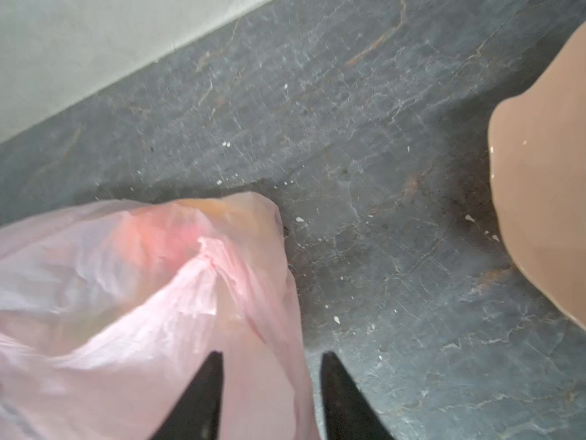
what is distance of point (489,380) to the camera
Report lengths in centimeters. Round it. 21
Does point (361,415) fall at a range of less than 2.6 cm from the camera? No.
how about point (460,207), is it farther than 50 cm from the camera No.
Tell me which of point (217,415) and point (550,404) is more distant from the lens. point (550,404)
